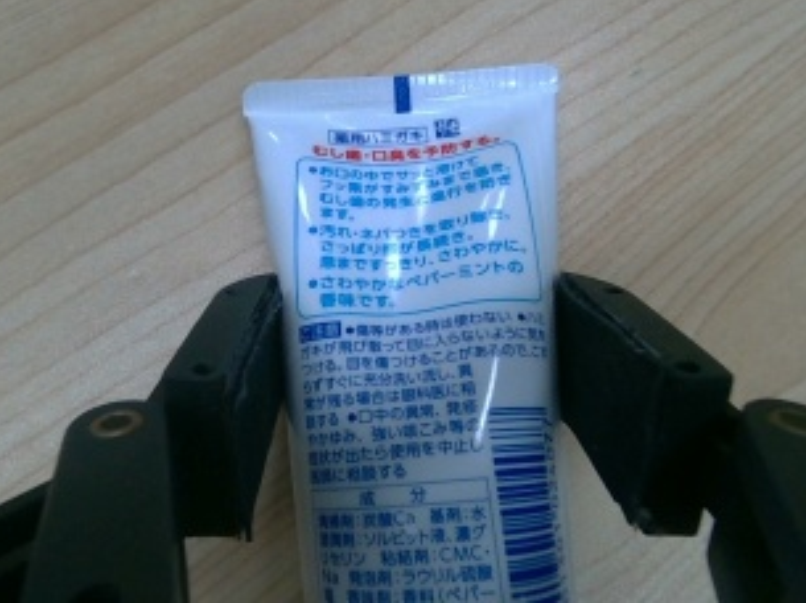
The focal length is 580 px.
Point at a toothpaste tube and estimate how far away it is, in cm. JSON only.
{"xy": [405, 160], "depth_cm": 9.1}
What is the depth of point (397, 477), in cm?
8.1
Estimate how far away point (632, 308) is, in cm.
8.1
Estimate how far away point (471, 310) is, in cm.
8.5
